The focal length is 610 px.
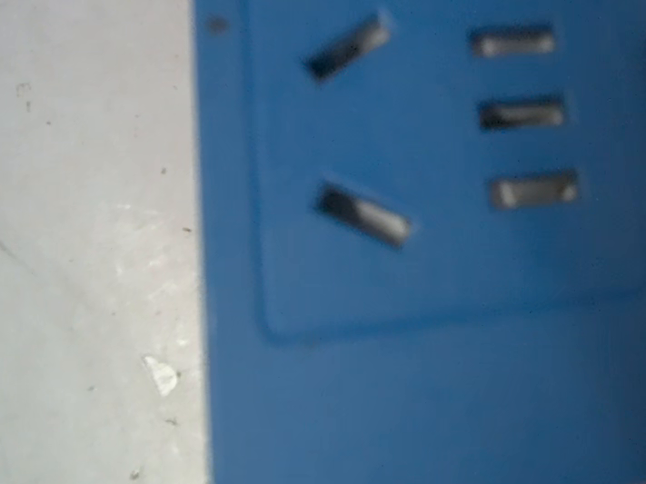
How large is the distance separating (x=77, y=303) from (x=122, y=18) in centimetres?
6.5

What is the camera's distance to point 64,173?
0.536ft

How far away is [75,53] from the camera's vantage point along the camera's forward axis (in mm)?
167

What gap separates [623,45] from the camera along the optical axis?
0.188ft

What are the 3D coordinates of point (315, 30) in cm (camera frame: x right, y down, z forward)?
(0.0, -2.0, 6.3)

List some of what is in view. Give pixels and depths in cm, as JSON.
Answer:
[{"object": "blue socket cube", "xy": [541, 168], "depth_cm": 5.6}]

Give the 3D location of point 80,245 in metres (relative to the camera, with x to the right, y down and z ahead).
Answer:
(-0.053, 0.000, 0.160)

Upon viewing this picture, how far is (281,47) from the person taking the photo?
2.49 inches

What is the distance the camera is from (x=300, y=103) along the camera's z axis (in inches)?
2.43

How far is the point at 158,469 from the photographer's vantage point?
0.150m

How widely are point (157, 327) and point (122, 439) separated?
2.4 cm

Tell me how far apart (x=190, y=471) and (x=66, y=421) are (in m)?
0.030

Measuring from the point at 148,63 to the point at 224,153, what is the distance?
0.358ft

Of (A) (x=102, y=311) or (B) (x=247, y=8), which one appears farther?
(A) (x=102, y=311)

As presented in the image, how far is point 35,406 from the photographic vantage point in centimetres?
15.8

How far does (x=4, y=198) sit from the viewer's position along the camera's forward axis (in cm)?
16.6
